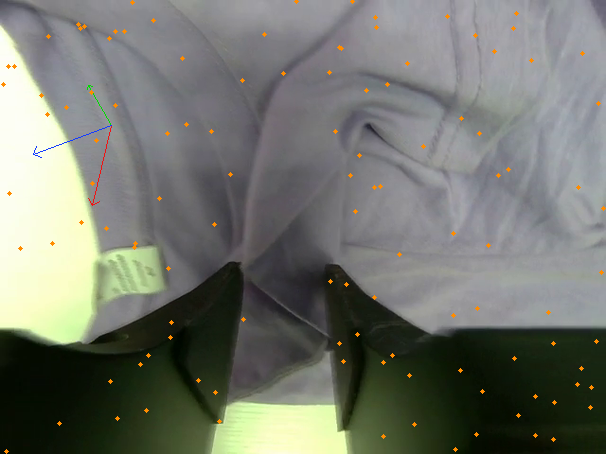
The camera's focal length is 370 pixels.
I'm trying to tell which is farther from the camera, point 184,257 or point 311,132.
point 184,257
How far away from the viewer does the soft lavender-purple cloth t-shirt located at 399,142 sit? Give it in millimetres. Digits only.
144
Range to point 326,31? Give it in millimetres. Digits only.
128
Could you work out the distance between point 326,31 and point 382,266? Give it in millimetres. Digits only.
100
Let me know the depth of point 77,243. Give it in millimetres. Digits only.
166
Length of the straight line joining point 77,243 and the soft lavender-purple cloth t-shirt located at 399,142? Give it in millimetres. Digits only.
146
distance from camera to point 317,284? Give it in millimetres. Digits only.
172
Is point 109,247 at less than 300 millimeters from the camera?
yes
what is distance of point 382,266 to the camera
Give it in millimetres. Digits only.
172
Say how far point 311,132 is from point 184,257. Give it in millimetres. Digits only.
81
